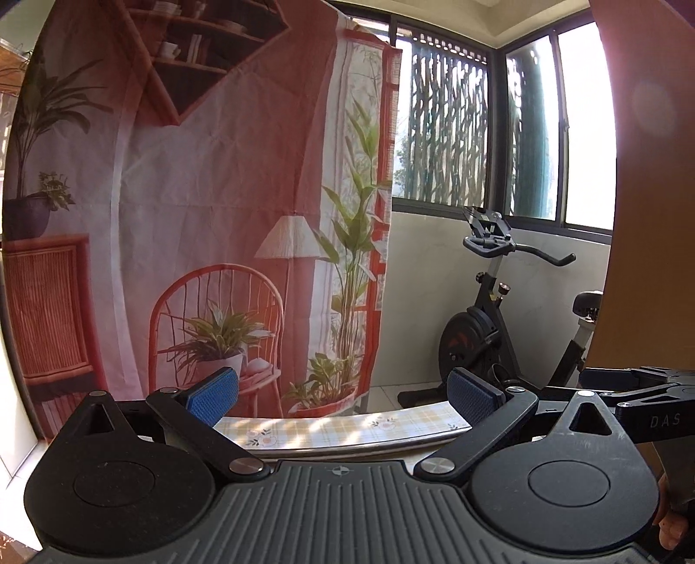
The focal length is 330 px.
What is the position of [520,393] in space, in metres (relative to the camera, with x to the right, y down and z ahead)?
(0.058, 0.032, 0.089)

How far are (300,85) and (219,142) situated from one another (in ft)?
1.004

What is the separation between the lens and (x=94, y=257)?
1.671 ft

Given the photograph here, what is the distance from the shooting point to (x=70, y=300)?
481 millimetres

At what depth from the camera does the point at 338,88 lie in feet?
2.856

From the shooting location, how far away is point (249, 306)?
82.6 centimetres

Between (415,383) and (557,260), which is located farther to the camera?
(415,383)

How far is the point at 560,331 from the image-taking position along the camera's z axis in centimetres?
118.3

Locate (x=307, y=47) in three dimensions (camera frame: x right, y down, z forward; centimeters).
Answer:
(-9.7, -71.5, 73.8)

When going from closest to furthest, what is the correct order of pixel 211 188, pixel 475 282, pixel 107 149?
pixel 107 149, pixel 211 188, pixel 475 282

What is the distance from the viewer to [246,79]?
0.650 m

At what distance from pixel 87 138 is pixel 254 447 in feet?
2.287

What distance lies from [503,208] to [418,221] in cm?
59.2

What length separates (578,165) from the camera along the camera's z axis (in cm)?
114.2

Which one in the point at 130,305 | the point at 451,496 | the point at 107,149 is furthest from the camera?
the point at 130,305

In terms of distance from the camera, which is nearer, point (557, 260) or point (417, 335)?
point (557, 260)

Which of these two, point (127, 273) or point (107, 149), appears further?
point (127, 273)

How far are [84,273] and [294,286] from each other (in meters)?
0.574

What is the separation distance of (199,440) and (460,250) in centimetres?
176.0

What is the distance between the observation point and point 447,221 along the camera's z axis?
1632 mm

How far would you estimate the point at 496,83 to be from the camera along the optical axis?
154.9 centimetres

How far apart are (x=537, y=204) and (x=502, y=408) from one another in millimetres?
1794

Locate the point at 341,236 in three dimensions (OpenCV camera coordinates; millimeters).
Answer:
(3, -185, 1029)
